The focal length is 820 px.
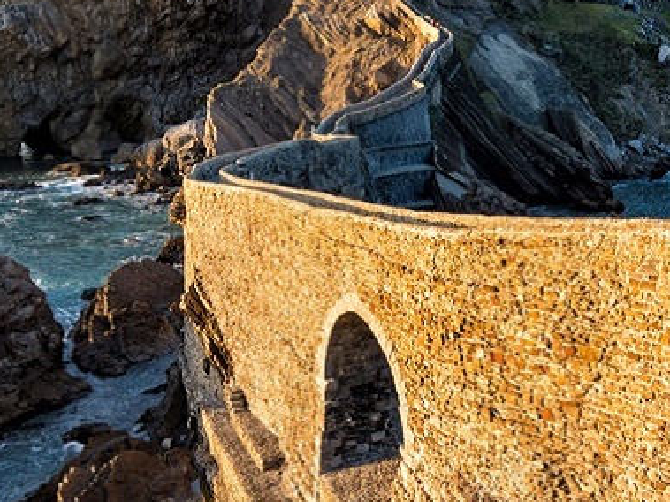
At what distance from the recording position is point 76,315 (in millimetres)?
35811

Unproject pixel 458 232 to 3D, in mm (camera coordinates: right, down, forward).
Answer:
(1699, -252, 10983)

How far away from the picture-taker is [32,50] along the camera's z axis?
266ft

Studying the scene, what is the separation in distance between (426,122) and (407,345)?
30384 mm

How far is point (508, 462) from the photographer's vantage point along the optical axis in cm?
1056

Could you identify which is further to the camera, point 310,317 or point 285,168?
point 285,168

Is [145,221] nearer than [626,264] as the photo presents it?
No

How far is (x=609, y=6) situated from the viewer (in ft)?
230

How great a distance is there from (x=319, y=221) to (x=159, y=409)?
1324 centimetres

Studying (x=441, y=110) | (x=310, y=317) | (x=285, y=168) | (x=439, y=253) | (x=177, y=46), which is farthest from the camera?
(x=177, y=46)

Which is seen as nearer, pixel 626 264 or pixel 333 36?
pixel 626 264

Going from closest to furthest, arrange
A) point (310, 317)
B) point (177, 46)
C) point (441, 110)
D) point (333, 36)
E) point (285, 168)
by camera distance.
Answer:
point (310, 317), point (285, 168), point (441, 110), point (333, 36), point (177, 46)

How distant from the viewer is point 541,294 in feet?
32.4

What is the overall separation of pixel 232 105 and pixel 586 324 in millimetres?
43647

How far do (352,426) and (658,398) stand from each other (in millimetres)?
8011

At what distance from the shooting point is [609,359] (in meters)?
9.10

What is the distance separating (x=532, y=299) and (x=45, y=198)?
2268 inches

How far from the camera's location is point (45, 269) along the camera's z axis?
42.8 m

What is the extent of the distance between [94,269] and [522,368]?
116 feet

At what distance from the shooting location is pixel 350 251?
1375 centimetres

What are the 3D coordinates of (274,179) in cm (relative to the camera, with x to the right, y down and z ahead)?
(-191, -242, 2821)

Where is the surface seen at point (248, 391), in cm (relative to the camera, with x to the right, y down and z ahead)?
(-205, 346, 2070)

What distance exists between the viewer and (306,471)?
651 inches
